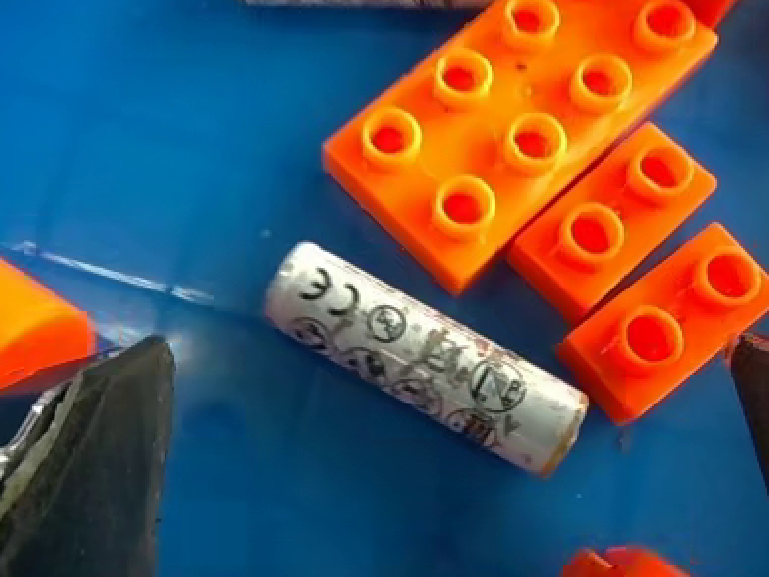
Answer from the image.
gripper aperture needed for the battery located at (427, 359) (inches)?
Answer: 0.6 in
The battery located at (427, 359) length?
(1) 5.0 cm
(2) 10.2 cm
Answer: (1)
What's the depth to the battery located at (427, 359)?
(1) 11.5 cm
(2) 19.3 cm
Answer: (1)
